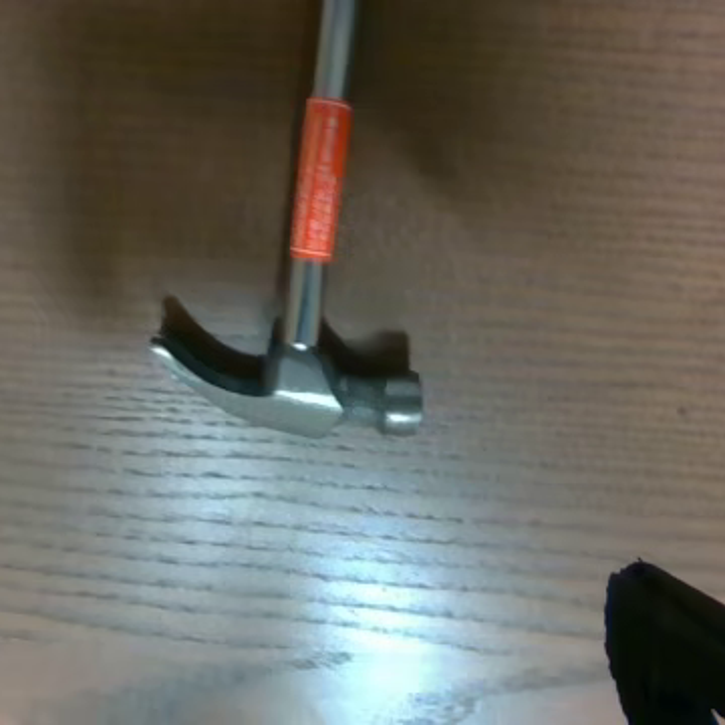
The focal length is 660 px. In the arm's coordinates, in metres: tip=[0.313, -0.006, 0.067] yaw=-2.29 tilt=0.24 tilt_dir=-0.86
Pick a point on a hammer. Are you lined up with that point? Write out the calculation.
Hammer: pixel (282, 389)
Where the gripper would land: (281, 442)
Error right in the picture: about 0.000 m
Error up in the picture: about 0.013 m
Picture right, in the arm's axes = (cos(yaw), sin(yaw)) = (cos(-2.29), sin(-2.29)) = (-0.659, -0.752)
Picture up, in the arm's axes = (-sin(yaw), cos(yaw)) = (0.752, -0.659)
Move = error right * picture right + error up * picture up = 0.000 * (-0.659, -0.752) + 0.013 * (0.752, -0.659) = (0.010, -0.009) m
Goal = tip + move = (0.313, -0.006) + (0.010, -0.009) = (0.323, -0.015) m
Distance to move = sqrt(0.010^2 + (-0.009)^2) = 0.013 m
Lined up (within 0.02 m)? 0.013 < 0.02, so yes
